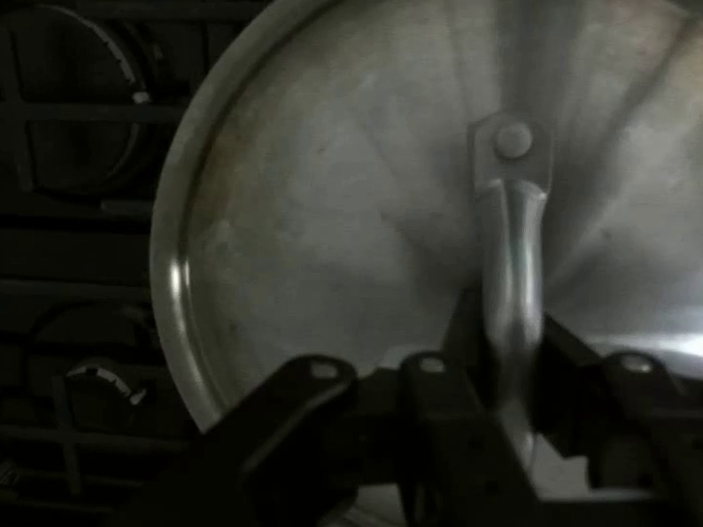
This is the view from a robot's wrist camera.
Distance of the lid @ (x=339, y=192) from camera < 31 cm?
Yes
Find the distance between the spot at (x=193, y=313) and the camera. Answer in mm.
203 mm
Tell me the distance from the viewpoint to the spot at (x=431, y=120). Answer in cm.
18.3 cm
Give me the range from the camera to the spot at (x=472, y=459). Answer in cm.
9.4 cm
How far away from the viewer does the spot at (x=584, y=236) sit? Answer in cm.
17.6 cm
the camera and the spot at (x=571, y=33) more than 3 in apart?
Yes
